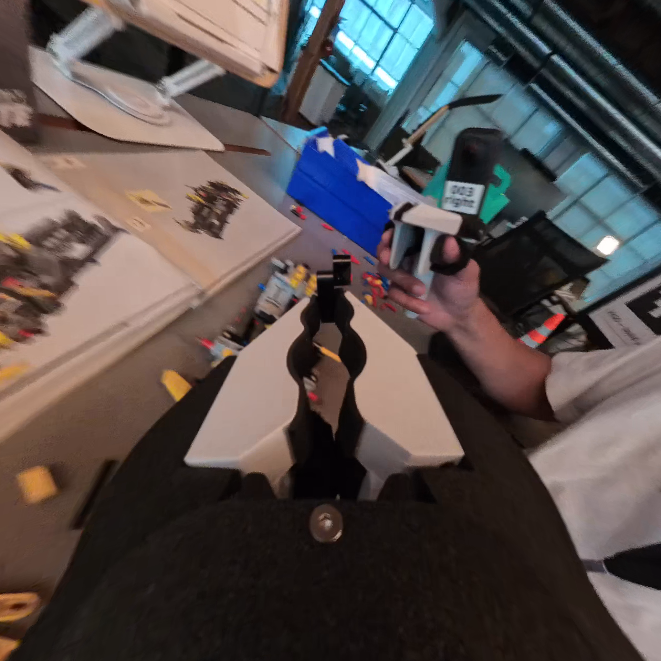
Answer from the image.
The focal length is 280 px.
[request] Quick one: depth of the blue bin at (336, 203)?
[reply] 52.5 cm
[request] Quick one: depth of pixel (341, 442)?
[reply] 23.4 cm
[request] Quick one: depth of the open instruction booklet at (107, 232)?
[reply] 21.9 cm
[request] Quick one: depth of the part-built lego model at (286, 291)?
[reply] 28.2 cm
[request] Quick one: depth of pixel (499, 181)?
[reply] 119.8 cm
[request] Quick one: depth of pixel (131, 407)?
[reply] 17.7 cm
